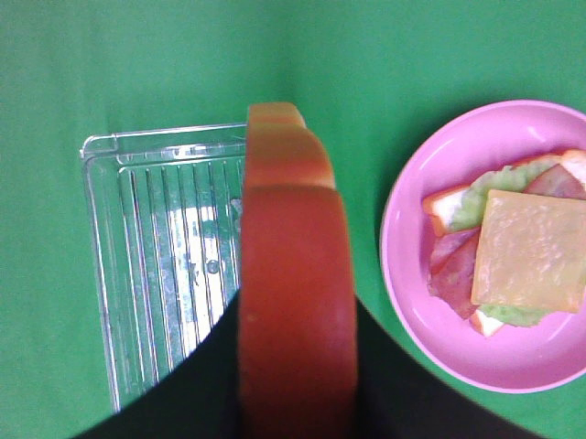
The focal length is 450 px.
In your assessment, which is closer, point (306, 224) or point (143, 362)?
point (306, 224)

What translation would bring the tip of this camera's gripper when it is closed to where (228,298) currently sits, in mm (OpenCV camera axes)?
(-47, 42, 215)

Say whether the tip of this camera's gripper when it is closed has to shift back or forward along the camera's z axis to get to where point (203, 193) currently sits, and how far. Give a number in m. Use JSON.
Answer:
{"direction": "forward", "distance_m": 0.208}

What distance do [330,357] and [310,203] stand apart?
0.03 meters

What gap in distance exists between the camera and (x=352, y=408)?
0.07 m

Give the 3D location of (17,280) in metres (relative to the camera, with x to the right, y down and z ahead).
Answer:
(-0.191, 0.057, 0.319)

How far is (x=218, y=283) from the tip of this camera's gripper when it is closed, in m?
0.22

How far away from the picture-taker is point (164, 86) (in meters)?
0.32

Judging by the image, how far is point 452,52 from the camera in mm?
343

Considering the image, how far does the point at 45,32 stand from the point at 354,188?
0.24 m

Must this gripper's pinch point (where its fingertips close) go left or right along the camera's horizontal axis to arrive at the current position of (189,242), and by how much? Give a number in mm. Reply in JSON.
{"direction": "left", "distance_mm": 75}

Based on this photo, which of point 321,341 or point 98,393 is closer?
point 321,341

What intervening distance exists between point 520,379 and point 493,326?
45 millimetres

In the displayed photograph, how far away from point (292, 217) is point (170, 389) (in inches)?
1.32

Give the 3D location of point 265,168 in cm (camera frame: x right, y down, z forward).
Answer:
(-0.5, -0.6, 8.6)

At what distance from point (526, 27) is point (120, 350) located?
38.6cm

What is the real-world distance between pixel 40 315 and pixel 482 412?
1.090 feet

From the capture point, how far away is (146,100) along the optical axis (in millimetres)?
322

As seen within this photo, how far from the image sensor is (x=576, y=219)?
0.33 m

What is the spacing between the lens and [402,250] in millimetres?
335

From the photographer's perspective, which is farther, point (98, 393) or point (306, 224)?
point (98, 393)

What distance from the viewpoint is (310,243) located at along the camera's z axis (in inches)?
2.83

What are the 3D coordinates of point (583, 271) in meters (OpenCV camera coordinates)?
(0.214, 0.053, 0.334)

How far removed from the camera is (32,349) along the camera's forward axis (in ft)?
1.06

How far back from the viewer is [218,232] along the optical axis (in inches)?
13.06
